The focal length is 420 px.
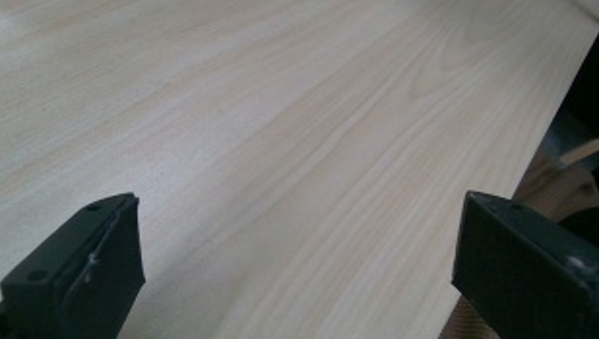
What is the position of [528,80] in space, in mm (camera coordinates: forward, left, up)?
(290, -147, 57)

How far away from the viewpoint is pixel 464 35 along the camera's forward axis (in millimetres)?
286

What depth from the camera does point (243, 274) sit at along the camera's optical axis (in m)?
0.144

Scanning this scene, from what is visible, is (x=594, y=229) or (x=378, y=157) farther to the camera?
(x=594, y=229)

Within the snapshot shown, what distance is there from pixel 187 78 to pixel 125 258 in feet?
0.350

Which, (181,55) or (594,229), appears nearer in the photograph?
(181,55)

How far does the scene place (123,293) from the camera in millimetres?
86

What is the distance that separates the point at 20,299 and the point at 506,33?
33.2 centimetres

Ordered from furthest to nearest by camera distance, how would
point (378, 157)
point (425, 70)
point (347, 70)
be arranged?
1. point (425, 70)
2. point (347, 70)
3. point (378, 157)

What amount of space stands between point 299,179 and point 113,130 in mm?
75

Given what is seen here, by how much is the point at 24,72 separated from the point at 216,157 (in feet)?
0.251

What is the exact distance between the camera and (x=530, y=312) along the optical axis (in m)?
0.076

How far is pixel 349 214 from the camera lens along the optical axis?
0.176m

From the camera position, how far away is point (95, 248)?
0.240 feet

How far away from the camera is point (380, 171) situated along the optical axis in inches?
7.70

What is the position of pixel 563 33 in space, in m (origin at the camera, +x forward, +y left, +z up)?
(0.347, -0.201, 0.103)

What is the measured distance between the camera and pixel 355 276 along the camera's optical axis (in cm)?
16.3

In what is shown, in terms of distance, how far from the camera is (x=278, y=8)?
22.3cm

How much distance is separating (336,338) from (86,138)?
0.114 m

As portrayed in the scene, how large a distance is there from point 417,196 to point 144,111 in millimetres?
125

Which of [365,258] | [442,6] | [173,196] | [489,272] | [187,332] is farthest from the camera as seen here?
[442,6]

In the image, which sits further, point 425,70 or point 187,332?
point 425,70

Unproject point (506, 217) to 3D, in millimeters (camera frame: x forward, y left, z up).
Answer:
(85, -40, -10)
